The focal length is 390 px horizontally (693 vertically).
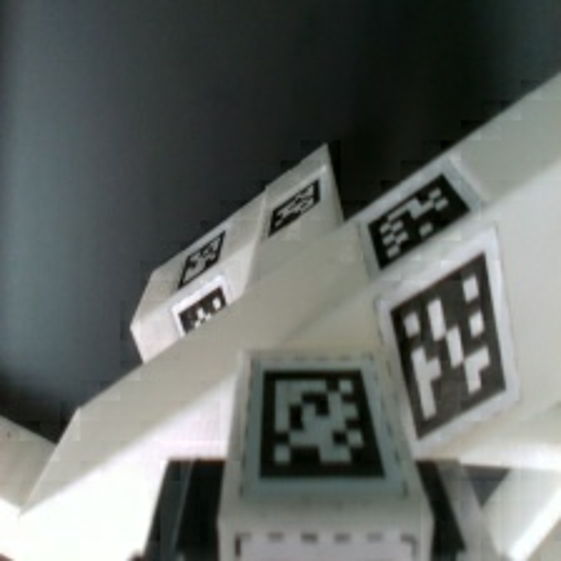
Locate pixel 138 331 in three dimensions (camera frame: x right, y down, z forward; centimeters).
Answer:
(-5.2, 1.1, 14.2)

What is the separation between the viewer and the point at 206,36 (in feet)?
0.52

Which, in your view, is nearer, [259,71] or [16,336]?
[259,71]

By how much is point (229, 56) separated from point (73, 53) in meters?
0.06

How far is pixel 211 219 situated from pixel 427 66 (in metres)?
0.10

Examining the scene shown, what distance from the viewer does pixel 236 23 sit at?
156 mm

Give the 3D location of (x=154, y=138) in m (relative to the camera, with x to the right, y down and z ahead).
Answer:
(-0.055, -0.033, 0.167)

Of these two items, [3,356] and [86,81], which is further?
[3,356]

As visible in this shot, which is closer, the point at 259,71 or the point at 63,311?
the point at 259,71

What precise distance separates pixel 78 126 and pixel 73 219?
24 mm

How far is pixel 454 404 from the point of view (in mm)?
88

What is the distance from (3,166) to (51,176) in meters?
0.02

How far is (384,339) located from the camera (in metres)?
0.08

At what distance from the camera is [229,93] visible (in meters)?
0.16

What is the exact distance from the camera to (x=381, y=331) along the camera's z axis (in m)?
0.08

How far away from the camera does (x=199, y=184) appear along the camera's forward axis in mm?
171

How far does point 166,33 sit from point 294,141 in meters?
0.06

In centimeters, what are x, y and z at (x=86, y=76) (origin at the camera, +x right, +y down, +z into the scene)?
(-8.1, -4.6, 16.2)

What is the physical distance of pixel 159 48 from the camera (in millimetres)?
159

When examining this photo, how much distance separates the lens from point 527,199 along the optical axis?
3.12 inches

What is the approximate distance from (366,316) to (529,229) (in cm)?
3.4
